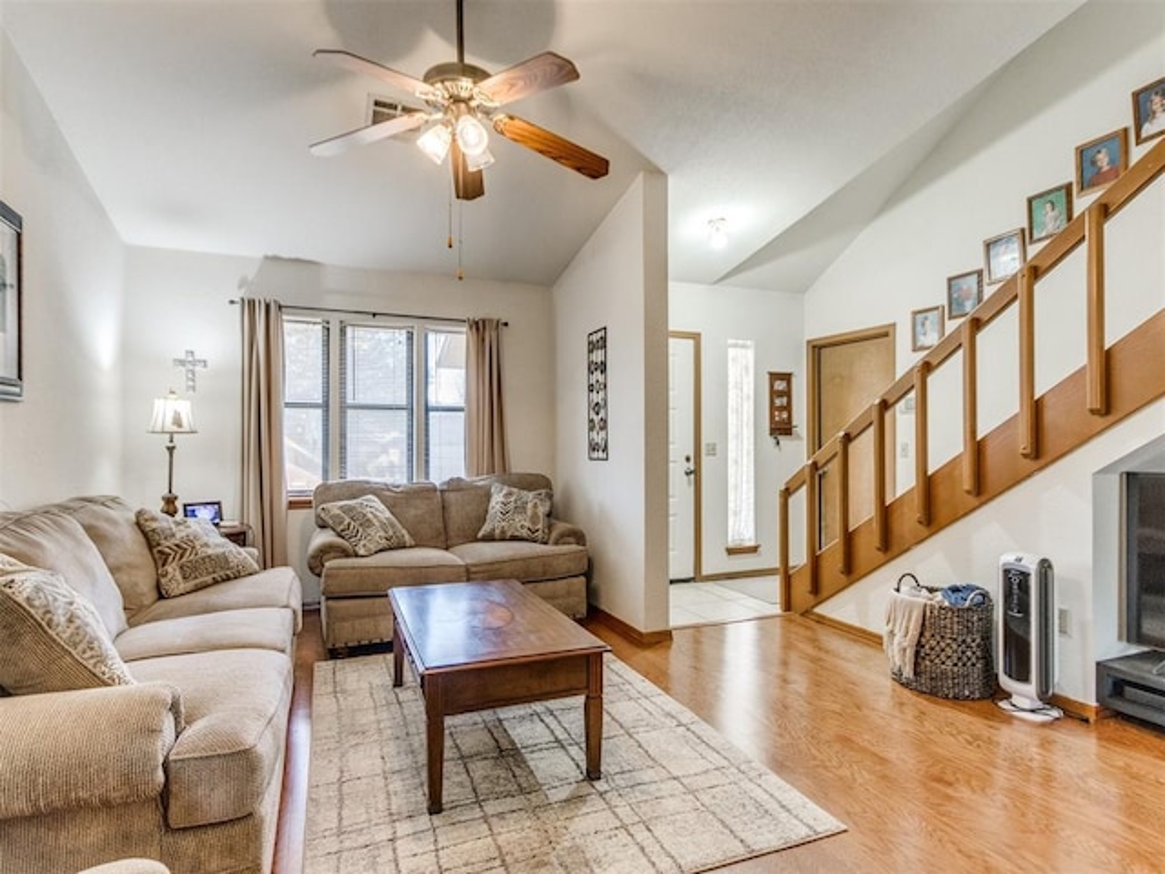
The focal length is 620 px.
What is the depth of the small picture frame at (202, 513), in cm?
416.2
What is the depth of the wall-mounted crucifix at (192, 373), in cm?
425.4
